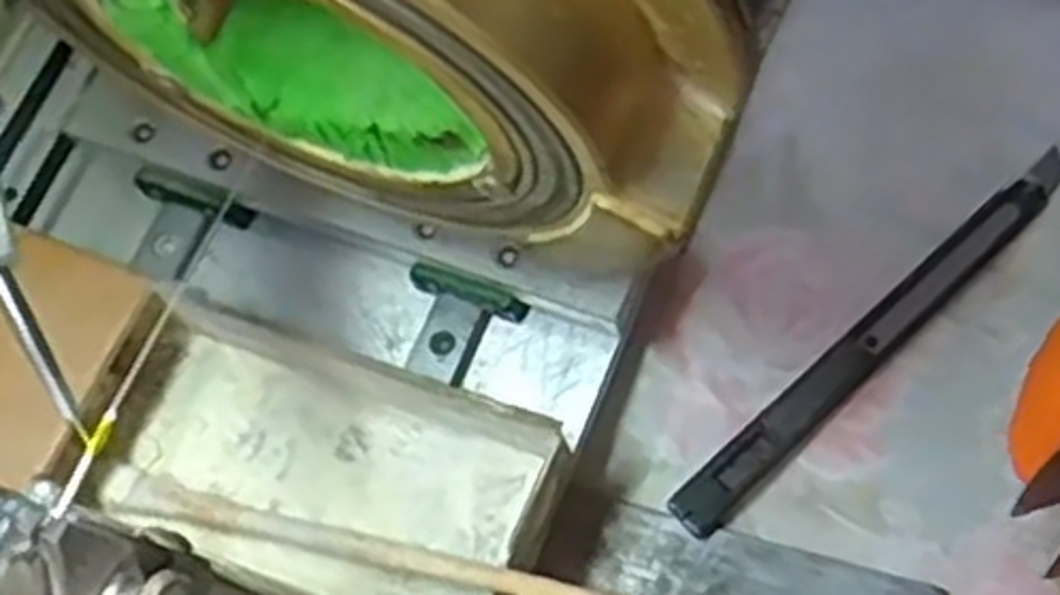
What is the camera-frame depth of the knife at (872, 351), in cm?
31.7
